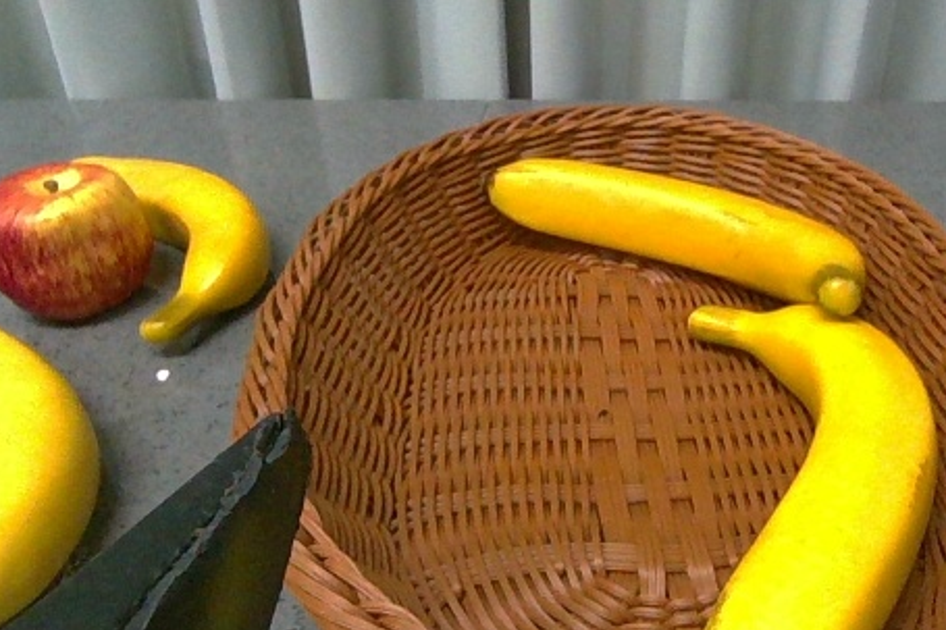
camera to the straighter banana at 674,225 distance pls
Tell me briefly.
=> Roughly 38.0cm.
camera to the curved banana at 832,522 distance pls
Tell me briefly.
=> Roughly 23.0cm.
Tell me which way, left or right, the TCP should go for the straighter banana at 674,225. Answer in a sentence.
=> For the straighter banana at 674,225, it's right.
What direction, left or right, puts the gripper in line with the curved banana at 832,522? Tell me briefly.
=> Confirmed: right.
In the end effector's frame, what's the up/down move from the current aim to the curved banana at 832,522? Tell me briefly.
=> Just 11.4cm down.
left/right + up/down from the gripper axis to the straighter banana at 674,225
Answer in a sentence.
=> You'd move 4.8cm right and 11.5cm down.
